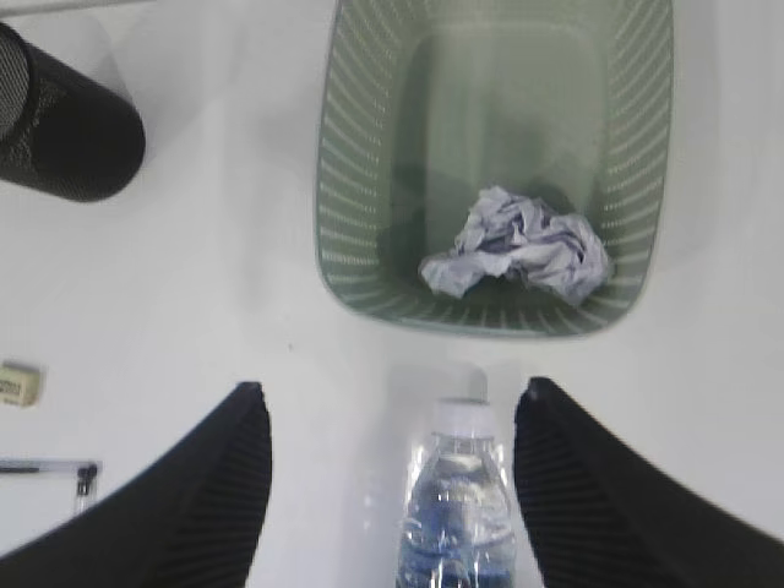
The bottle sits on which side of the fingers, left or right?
Right!
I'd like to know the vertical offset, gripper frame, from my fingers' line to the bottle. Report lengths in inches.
Shift 6.6 inches down to line up.
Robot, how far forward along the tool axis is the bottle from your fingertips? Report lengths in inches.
Around 4.5 inches forward.
